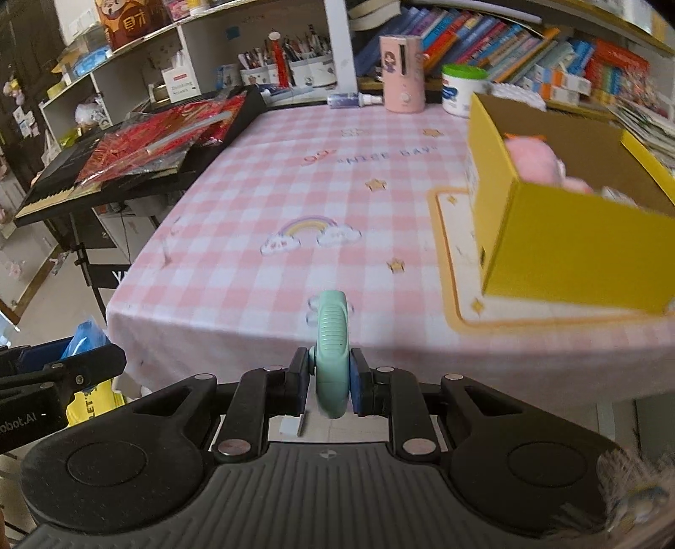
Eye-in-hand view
Find a white jar. Give the pixel, then the depth in centimetres.
Answer: x=462, y=91, 48.8 cm
How far away from the viewer does point x=332, y=99 sit?
Answer: Roughly 60.9 cm
Point to an open yellow box, then give the depth in centimetres.
Answer: x=570, y=254, 19.0 cm
Based on this photo, what's the distance between point x=371, y=332 and the pink plush toy at x=532, y=158?
Answer: Roughly 20.6 cm
